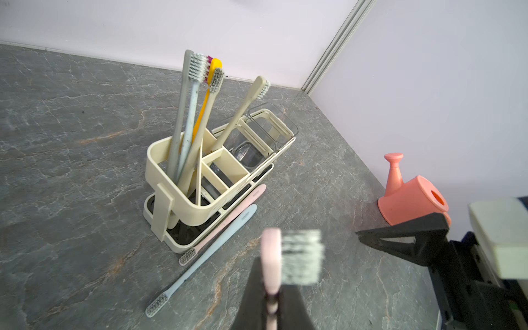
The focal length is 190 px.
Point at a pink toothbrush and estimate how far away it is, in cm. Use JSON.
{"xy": [186, 258], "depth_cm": 22.4}
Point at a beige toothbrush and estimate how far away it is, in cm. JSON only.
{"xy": [259, 87], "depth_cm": 17.2}
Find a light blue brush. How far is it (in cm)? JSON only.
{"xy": [248, 212], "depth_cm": 30.4}
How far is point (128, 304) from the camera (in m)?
0.19
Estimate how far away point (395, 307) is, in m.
0.34
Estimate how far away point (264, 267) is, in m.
0.07
